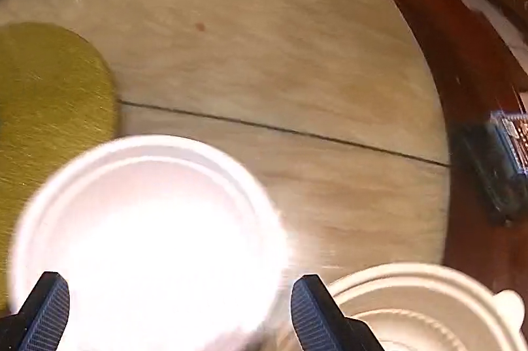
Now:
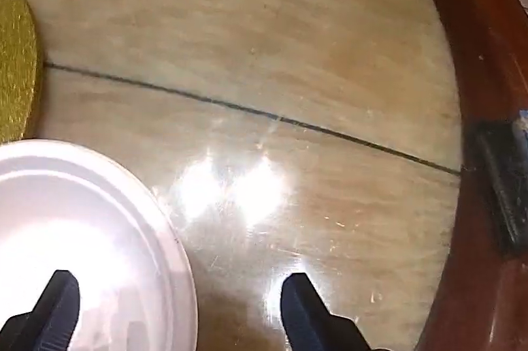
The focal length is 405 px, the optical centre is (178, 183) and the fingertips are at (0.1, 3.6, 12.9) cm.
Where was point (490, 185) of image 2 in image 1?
[473, 169]
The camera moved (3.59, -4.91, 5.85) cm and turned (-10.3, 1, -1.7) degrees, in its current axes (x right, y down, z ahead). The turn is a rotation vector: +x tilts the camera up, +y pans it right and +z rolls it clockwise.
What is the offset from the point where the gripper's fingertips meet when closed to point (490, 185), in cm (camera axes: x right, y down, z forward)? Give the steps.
In image 1: (473, 169)
Lens distortion: noticeable, but triangulation still works here
With the camera's turn undone = (473, 169) rotated by (10.3, -1, 1.7) degrees = (470, 104)
Parallax in y = 104 - 185 = -81 px
Pixels from centre = 104 - 183 = -79 px
Depth = (focal length × move down - pixels from centre × move ahead) / parallax = (405 × (-4.91) - (-79) × 5.85) / (-81) = (-1988.55 - (-462.15)) / (-81) = -1526.4 / (-81) = 18.8 cm
Right of the camera ≈ 18.6 cm
Down from the camera ≈ 0.1 cm
From the fingertips = (right, down, depth) - fingertips = (18.6, 0.1, 18.8) - (0.1, 3.6, 12.9) = (18.5, -3.5, 5.9) cm
Between the fingers? no
